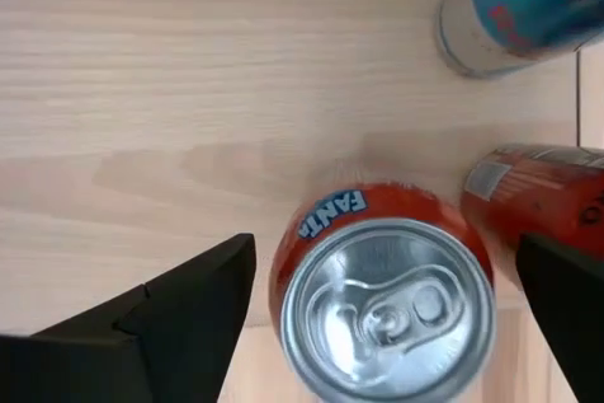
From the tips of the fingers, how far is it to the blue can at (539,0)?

8.1 centimetres.

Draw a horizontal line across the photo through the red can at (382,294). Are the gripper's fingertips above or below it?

Above.

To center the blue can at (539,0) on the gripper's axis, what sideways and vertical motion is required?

Right by 4.3 centimetres, up by 6.1 centimetres.

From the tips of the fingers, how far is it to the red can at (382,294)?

1.8 centimetres.

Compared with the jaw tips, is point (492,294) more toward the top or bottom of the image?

Bottom.

